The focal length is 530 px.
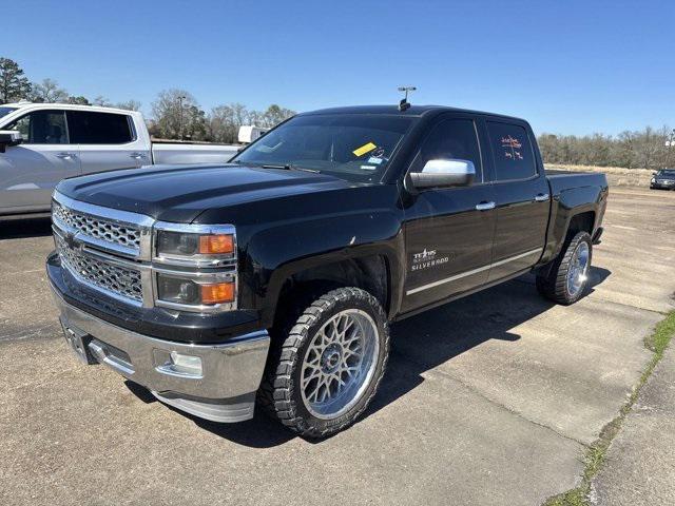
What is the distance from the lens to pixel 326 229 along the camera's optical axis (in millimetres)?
2838

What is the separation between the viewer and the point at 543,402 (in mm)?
3678

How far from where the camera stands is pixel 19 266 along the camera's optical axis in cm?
604

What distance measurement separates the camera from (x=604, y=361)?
4477mm

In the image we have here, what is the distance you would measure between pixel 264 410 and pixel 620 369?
3.07 meters

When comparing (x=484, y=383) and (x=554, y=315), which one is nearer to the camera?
(x=484, y=383)

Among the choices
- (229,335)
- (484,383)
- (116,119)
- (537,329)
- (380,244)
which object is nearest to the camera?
(229,335)

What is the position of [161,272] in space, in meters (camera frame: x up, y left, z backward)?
(-0.09, 0.82, -2.46)

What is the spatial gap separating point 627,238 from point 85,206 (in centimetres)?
1187

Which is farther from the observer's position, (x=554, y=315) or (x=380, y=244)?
(x=554, y=315)

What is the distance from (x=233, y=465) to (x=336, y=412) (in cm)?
66

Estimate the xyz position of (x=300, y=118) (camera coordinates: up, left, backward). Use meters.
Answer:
(1.16, 0.32, -4.54)

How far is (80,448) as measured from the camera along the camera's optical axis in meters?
2.79

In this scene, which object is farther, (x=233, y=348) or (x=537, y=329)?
(x=537, y=329)

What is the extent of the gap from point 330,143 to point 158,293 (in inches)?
75.0

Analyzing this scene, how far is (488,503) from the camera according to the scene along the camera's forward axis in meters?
2.60

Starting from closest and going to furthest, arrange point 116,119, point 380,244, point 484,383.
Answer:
point 380,244, point 484,383, point 116,119

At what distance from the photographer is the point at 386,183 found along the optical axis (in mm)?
3314

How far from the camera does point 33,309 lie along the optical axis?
469 centimetres

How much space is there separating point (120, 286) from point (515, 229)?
3278mm

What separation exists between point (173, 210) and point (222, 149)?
276 inches

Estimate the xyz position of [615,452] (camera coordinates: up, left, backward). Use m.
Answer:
(-1.18, -1.64, -3.11)

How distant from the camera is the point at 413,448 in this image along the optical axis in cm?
301
